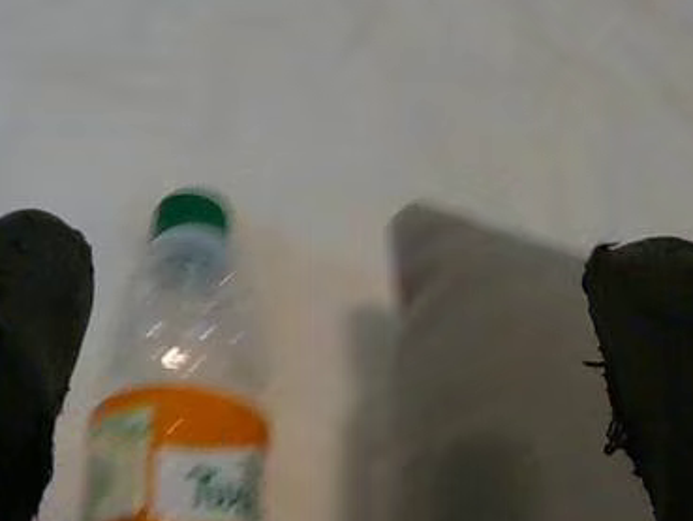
Estimate the distance between the camera and the spot at 534,8. (Unit: cm) Leave out the unit.
43.5

What's the depth to the spot at 23,237 (cm)? Leave out the unit.
8.6

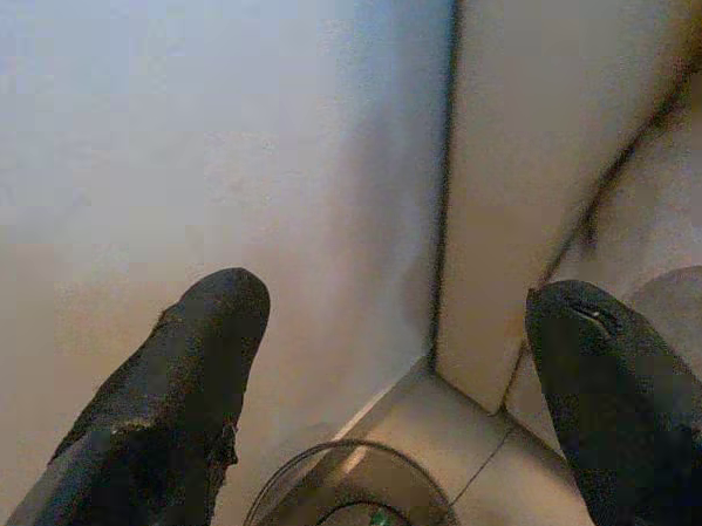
Estimate the distance between the camera and the spot at 208,90. (Unit: cm) Leave out the unit.
26.9

What's the depth to the spot at 177,120 (cm)? Leave out the unit.
26.6

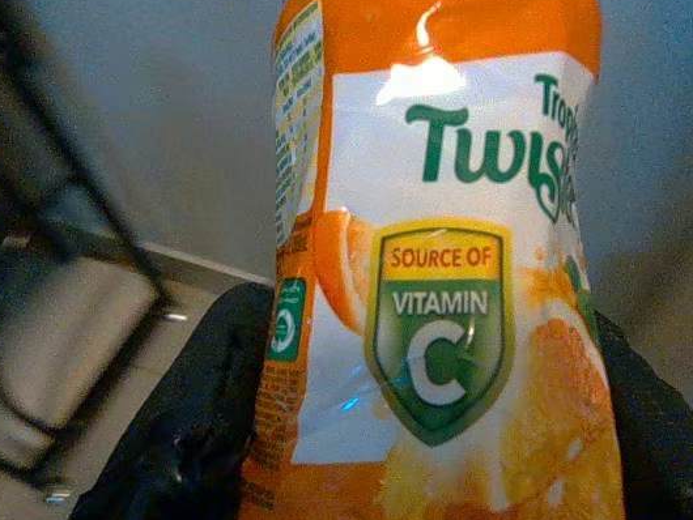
Estimate the distance between the camera and the spot at 369,357. (Unit: cm) Leave out the unit.
6.1

What's the depth to the spot at 174,393 (cm)? Leave out the unit.
6.5

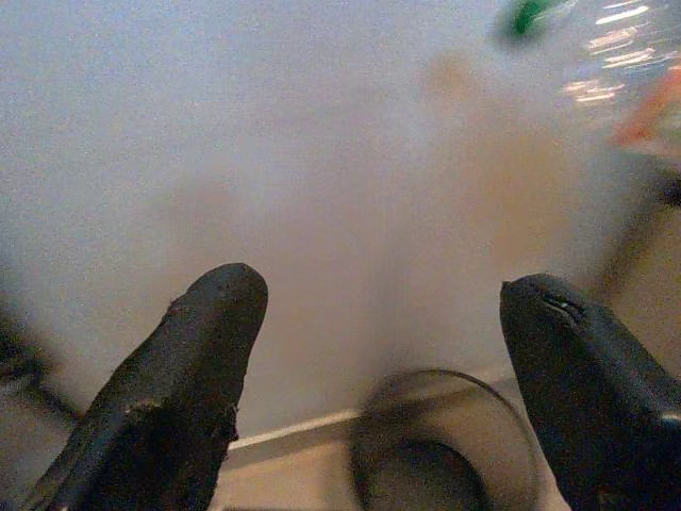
Estimate the distance between the camera and the spot at 136,18. (Unit: cm) Leave out the unit.
27.7

What's the depth to the spot at 318,154 (cm)? Leave out the unit.
38.4

